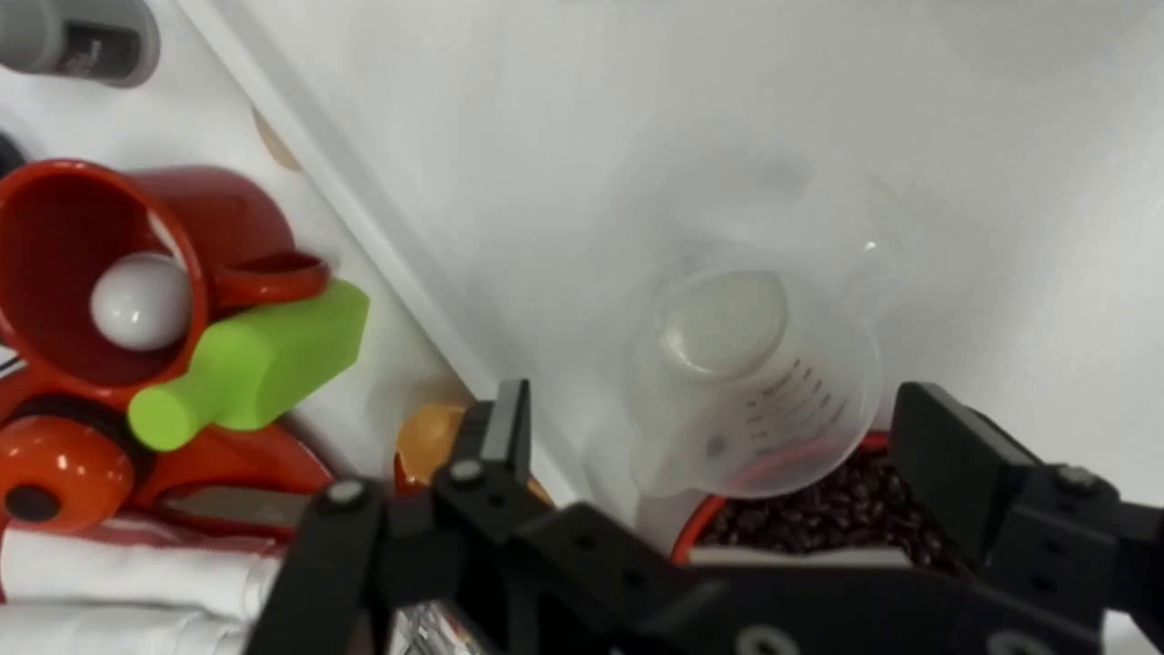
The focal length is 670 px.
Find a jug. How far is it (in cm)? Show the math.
Position in the image: (817, 400)
Edge pixels: (626, 383), (882, 383)
Apparent size = 882 − 626 = 256 px
Actual size ≈ 11.2 cm
Depth = focal length × actual size ÷ apparent size = 670 × 11.2 ÷ 256 = 29.3 cm
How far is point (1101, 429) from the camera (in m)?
0.298
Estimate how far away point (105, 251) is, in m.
0.278
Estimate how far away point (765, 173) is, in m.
0.284
